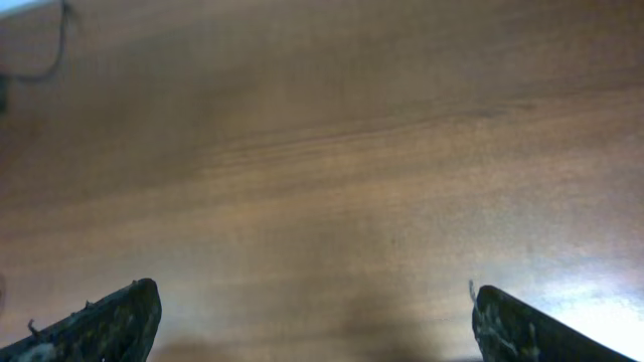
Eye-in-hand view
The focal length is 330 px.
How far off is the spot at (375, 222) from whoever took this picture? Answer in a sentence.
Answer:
From the viewpoint of this photo, the spot at (375, 222) is 44.6 cm away.
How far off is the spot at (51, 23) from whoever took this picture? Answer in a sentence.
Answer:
From the viewpoint of this photo, the spot at (51, 23) is 64.2 cm away.
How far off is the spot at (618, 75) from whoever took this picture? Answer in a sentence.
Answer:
From the viewpoint of this photo, the spot at (618, 75) is 41.6 cm away.
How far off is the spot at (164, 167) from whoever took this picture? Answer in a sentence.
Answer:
From the viewpoint of this photo, the spot at (164, 167) is 52.9 cm away.
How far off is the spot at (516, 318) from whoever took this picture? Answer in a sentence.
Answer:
From the viewpoint of this photo, the spot at (516, 318) is 7.5 cm away.
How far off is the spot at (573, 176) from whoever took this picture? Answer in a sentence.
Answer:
From the viewpoint of this photo, the spot at (573, 176) is 40.7 cm away.
